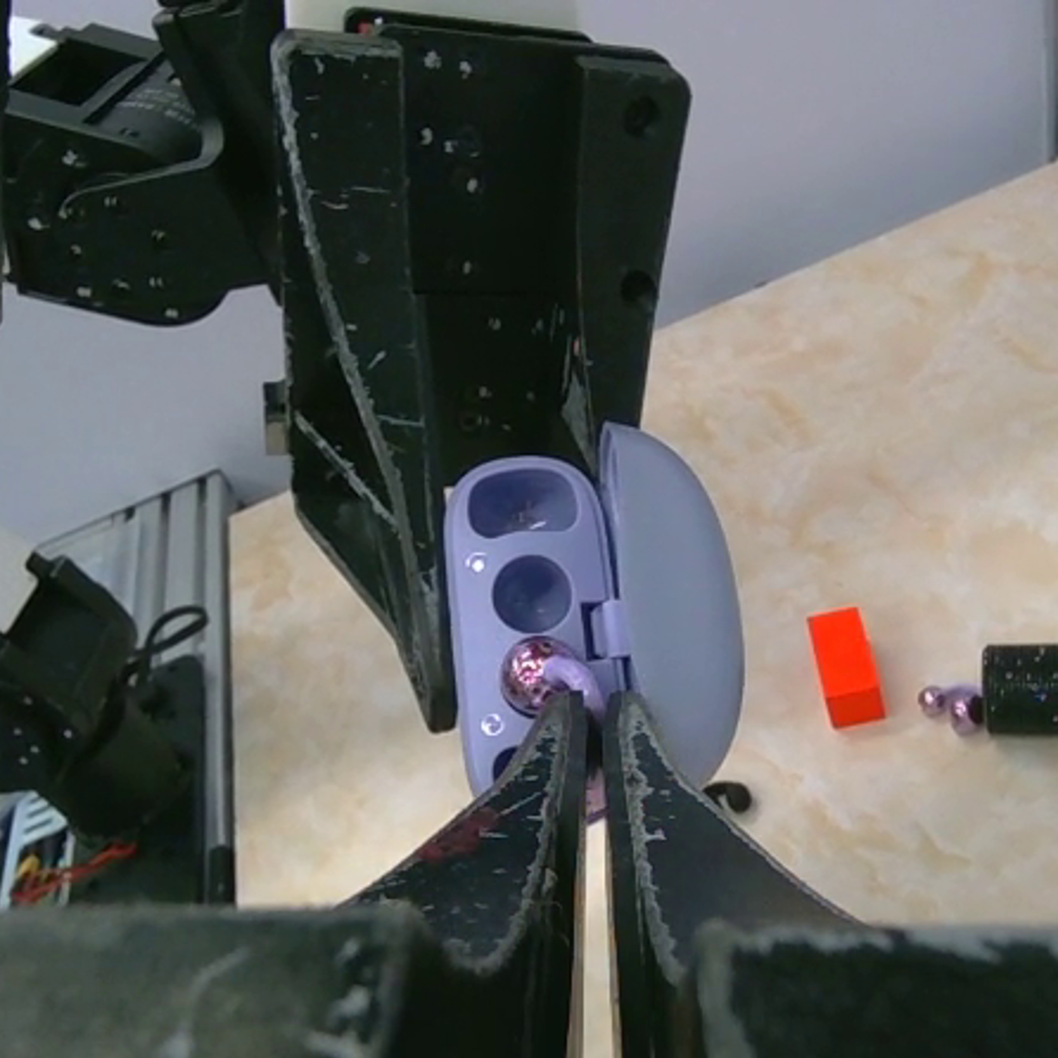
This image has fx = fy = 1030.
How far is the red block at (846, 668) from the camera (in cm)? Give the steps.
Real size: about 5.3 cm
Edge pixels: (834, 613), (859, 724)
Size in the image = sqrt((859 - 834)^2 + (724 - 613)^2) = 114 px
Depth = focal length * real size / size in the image = 1030 * 5.3 / 114 = 47.9 cm
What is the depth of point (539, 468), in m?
0.173
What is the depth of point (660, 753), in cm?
11.6
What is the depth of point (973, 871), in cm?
40.6
